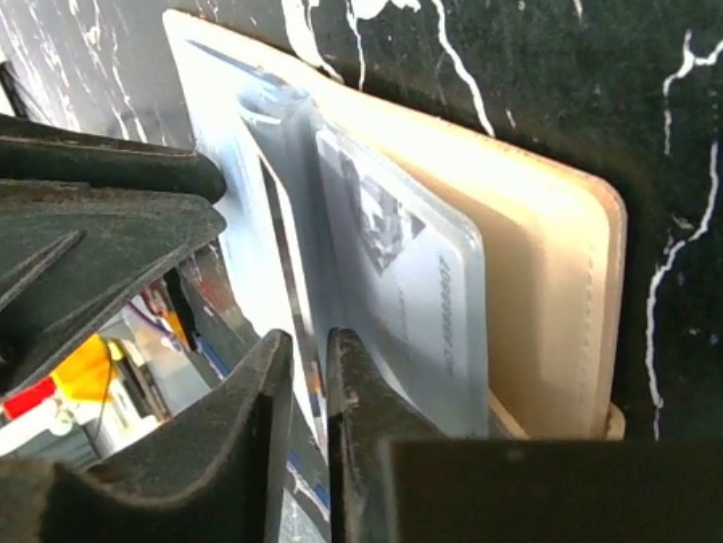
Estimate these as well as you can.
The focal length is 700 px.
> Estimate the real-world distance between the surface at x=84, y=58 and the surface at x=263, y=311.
205 mm
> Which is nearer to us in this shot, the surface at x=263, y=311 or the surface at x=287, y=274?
the surface at x=287, y=274
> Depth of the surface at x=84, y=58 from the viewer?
336 mm
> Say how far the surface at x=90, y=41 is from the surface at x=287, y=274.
196 mm
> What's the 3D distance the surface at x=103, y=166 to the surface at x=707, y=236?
151 mm
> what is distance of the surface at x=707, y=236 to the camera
84 mm
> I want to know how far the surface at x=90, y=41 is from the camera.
303 mm
